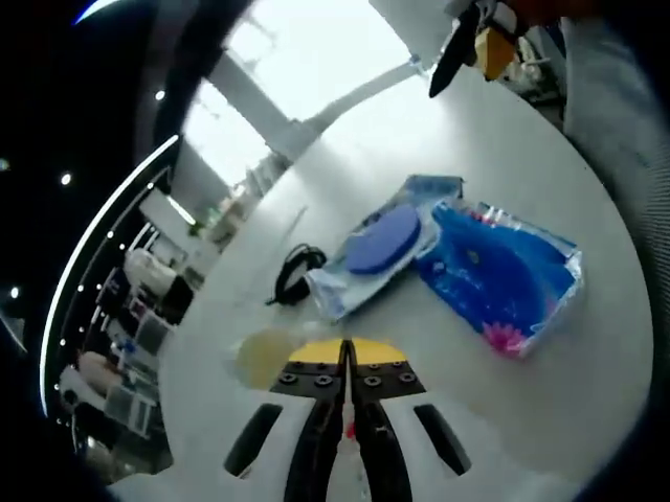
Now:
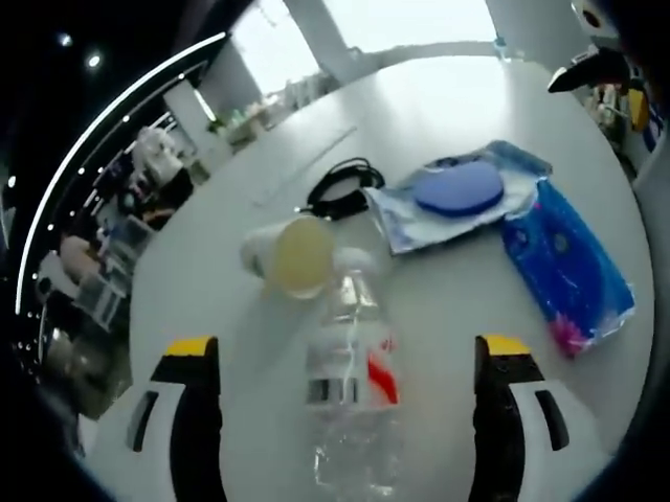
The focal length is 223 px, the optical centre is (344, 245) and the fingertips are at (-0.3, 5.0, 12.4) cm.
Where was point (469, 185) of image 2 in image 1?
[388, 235]
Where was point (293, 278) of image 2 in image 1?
[260, 376]
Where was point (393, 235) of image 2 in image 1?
[330, 308]
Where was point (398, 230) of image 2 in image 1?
[334, 301]
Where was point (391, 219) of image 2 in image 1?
[328, 293]
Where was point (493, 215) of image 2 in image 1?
[407, 258]
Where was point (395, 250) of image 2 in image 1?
[332, 319]
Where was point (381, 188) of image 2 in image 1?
[323, 266]
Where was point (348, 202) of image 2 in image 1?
[298, 288]
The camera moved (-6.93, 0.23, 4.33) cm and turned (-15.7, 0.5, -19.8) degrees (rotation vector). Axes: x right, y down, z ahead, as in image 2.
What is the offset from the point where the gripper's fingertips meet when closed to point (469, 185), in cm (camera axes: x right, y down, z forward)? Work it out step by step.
In image 1: (388, 235)
Lens distortion: too large to triangulate
Depth by eye ~ 19.9 cm
Right of the camera ~ 13.0 cm
Down from the camera ~ -6.2 cm
Offset = (right, down, depth) - fingertips = (13.0, -6.2, 19.9) - (-0.3, 5.0, 12.4) = (13.3, -11.2, 7.5) cm
Between the fingers? no
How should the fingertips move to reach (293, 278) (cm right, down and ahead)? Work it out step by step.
In image 1: (260, 376)
Lens distortion: too large to triangulate
Depth by eye ~ 17.5 cm
Right of the camera = (x - centre x) * depth / focal length = (293 - 344) * 17.5 / 223 = -4.0 cm
Down from the camera = (y - centre y) * depth / focal length = (278 - 245) * 17.5 / 223 = 2.6 cm
Offset = (right, down, depth) - fingertips = (-4.0, 2.6, 17.5) - (-0.3, 5.0, 12.4) = (-3.7, -2.4, 5.1) cm
Between the fingers? no
